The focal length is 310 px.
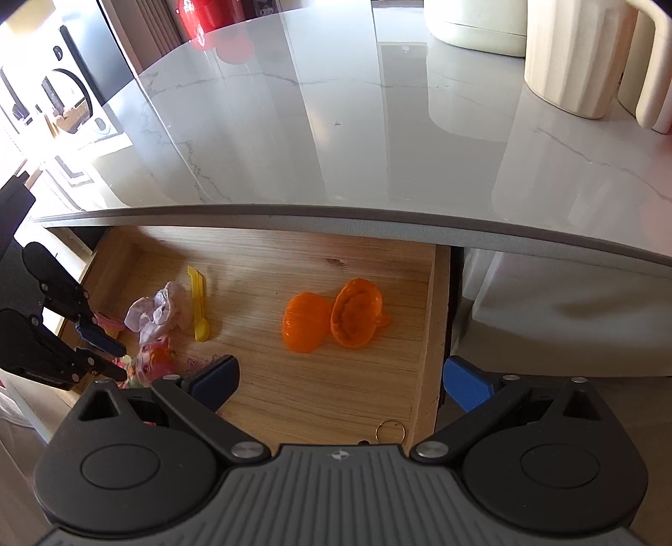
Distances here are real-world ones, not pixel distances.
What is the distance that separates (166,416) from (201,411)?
1.7 centimetres

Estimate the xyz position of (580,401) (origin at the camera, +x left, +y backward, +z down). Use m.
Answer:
(-0.070, -0.067, 0.034)

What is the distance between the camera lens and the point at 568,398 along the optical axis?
0.214 ft

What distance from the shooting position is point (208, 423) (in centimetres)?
6.4

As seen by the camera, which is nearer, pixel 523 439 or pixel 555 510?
pixel 555 510

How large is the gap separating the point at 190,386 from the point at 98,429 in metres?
0.039

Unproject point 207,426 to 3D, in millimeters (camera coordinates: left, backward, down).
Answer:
(31, -63, 33)

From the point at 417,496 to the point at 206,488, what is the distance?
37 mm

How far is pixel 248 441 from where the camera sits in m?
0.060

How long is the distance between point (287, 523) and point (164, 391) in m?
0.057

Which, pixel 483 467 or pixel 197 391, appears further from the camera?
pixel 197 391

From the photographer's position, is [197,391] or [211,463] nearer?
[211,463]

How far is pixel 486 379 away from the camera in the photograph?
9.3cm

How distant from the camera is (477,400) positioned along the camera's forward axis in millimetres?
94

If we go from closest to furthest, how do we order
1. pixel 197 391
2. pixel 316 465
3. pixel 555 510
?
pixel 555 510 → pixel 316 465 → pixel 197 391

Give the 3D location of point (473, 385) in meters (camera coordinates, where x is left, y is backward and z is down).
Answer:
(-0.046, -0.098, 0.035)

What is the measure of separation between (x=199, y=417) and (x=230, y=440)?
13 millimetres

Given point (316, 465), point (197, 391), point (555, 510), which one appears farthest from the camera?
point (197, 391)

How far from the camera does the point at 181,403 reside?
0.072m

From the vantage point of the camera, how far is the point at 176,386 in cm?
8.2

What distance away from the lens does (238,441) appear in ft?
0.194

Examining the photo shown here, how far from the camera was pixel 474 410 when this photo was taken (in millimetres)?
71
